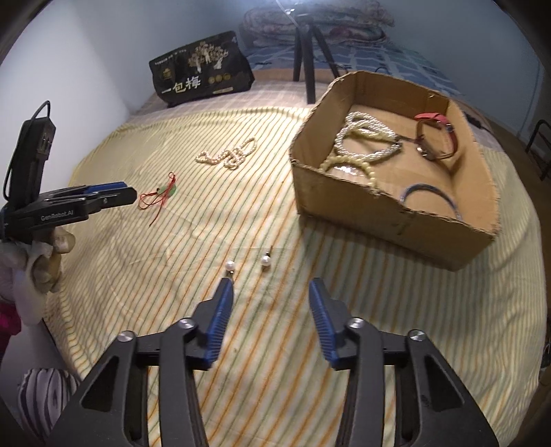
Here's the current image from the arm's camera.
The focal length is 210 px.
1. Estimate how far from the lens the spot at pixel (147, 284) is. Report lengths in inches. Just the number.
7.1
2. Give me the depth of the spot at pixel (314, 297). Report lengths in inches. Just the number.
3.9
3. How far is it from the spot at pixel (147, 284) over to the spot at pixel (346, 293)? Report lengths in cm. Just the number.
18.2
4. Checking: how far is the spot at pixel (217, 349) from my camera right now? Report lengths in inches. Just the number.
2.8
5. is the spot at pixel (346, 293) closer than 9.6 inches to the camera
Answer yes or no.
Yes
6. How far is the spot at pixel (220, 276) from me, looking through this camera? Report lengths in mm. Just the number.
173
